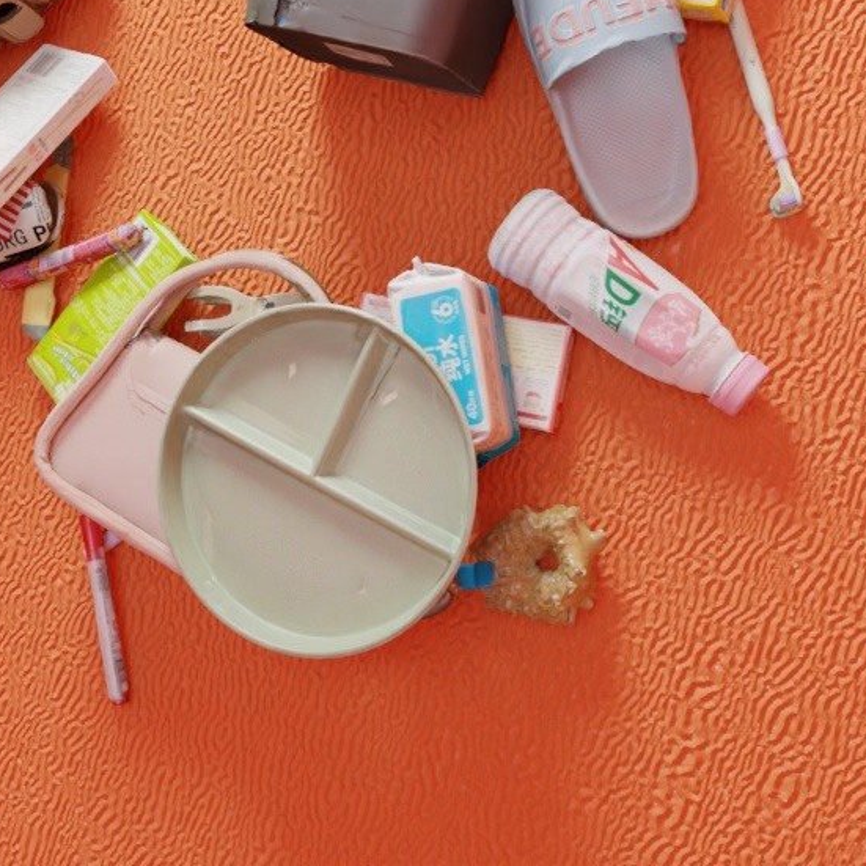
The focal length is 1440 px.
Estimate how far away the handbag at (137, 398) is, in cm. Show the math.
Opposite edges: (264, 250), (106, 531)
Real span ≈ 23.3 cm
Span in pixels = sqrt((264 - 106)^2 + (531 - 250)^2) = 322 px
Depth = focal length * real span / span in pixels = 1440 * 23.3 / 322 = 104.2 cm
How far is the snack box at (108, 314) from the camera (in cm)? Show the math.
Opposite edges: (172, 232), (35, 376)
Real span ≈ 15.5 cm
Span in pixels = sqrt((172 - 35)^2 + (376 - 232)^2) = 199 px
Depth = focal length * real span / span in pixels = 1440 * 15.5 / 199 = 112.2 cm
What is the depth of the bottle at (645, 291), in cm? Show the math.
Opposite edges: (506, 218), (753, 392)
Real span ≈ 20.4 cm
Span in pixels = sqrt((753 - 506)^2 + (392 - 218)^2) = 302 px
Depth = focal length * real span / span in pixels = 1440 * 20.4 / 302 = 97.3 cm
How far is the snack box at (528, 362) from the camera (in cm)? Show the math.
Opposite edges: (360, 304), (572, 339)
Real span ≈ 15.3 cm
Span in pixels = sqrt((572 - 360)^2 + (339 - 304)^2) = 215 px
Depth = focal length * real span / span in pixels = 1440 * 15.3 / 215 = 102.5 cm
